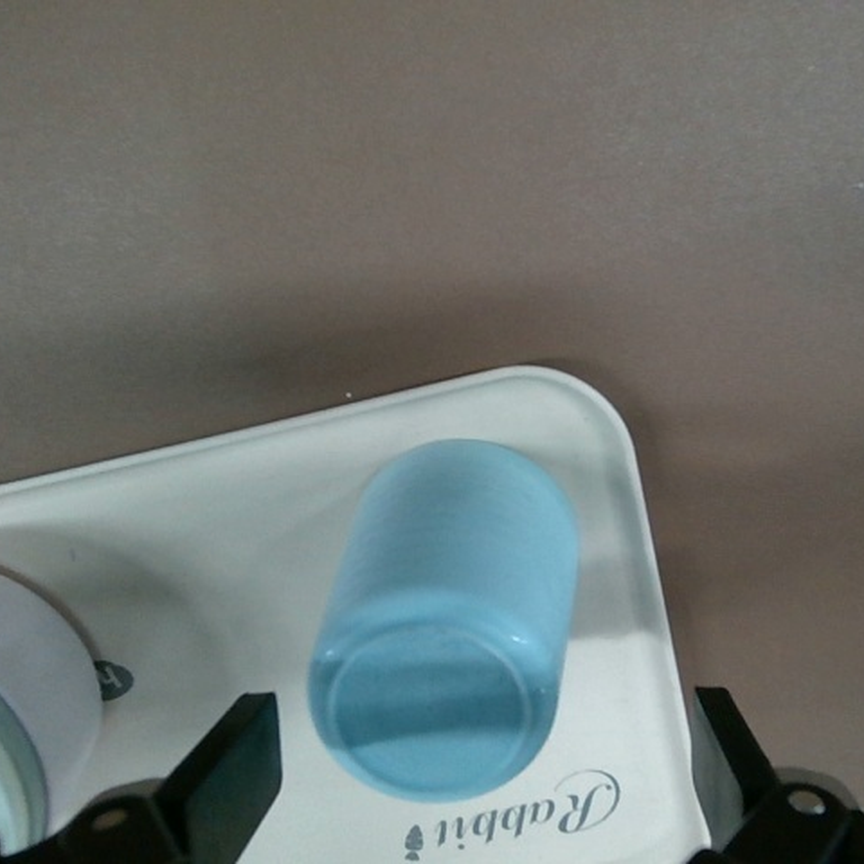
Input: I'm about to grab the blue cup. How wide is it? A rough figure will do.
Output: 2 in
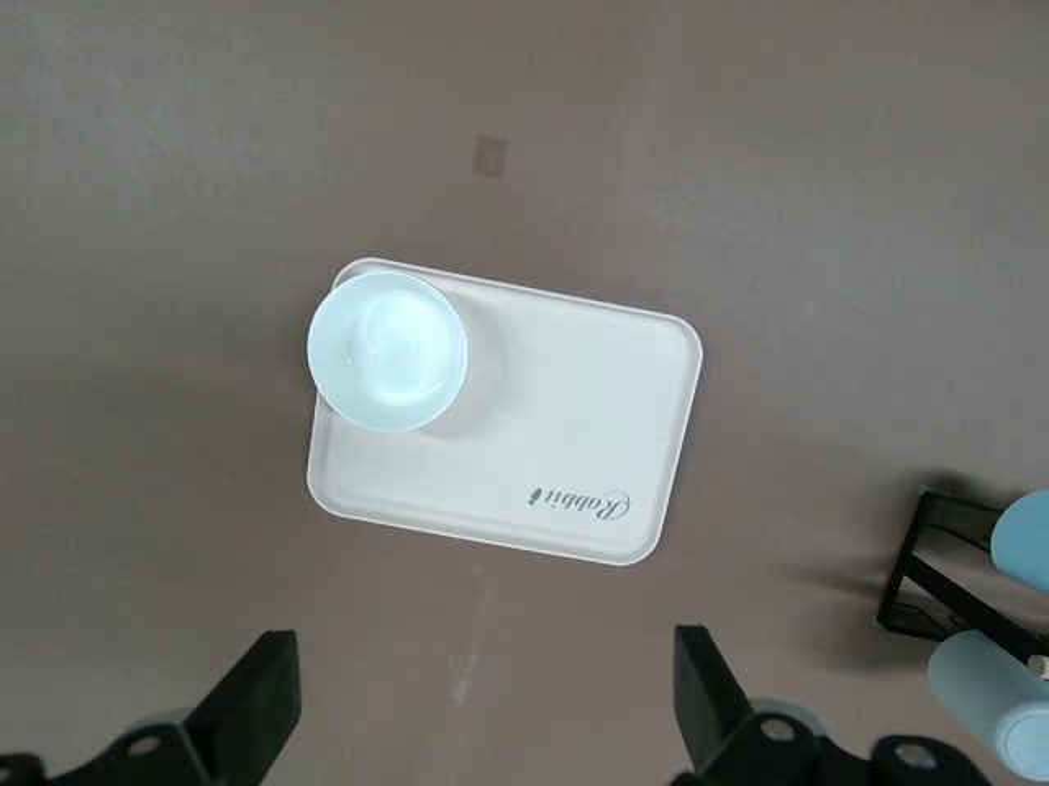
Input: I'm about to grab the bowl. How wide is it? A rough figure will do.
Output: 5 in
